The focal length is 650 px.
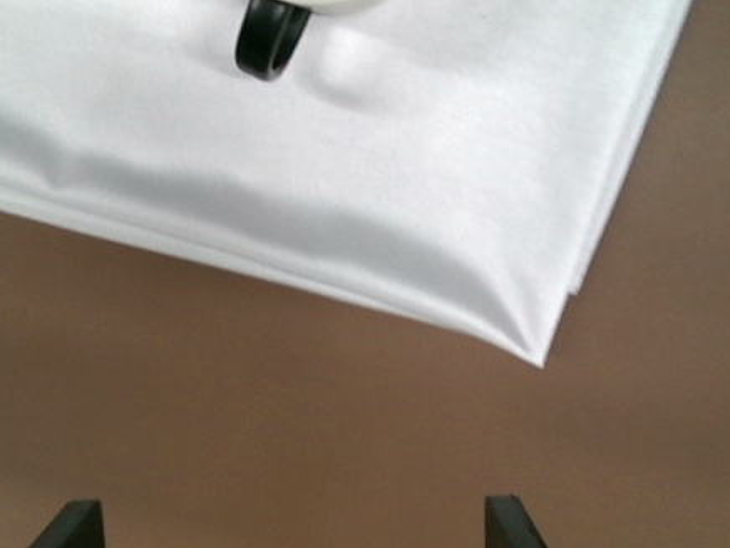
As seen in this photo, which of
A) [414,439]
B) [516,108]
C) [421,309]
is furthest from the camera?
[414,439]

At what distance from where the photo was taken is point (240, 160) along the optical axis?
32.9cm

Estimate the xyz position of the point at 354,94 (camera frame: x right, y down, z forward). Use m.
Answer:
(-0.006, -0.089, 0.320)

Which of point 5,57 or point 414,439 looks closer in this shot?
point 5,57

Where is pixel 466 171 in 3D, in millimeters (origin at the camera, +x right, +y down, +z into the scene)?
(50, -51, 327)

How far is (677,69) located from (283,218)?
205 mm

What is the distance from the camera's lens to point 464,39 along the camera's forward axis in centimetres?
31.2

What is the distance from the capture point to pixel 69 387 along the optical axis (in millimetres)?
373

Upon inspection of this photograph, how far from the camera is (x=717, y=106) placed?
0.318 meters

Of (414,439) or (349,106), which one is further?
(414,439)

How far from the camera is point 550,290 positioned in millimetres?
339

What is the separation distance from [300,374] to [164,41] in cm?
18.9

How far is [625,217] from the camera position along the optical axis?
0.334 meters

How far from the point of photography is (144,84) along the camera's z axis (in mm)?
321

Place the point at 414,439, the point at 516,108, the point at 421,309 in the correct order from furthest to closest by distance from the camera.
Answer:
1. the point at 414,439
2. the point at 421,309
3. the point at 516,108

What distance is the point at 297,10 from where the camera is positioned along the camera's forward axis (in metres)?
0.250

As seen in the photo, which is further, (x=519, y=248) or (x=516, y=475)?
(x=516, y=475)

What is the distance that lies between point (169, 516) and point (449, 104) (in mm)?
293

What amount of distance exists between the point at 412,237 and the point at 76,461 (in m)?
0.245

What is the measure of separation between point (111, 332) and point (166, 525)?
12.8 centimetres

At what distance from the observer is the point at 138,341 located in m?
0.363

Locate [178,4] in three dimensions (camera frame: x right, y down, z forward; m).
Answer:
(-0.091, -0.132, 0.312)

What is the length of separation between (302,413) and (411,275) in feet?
0.339
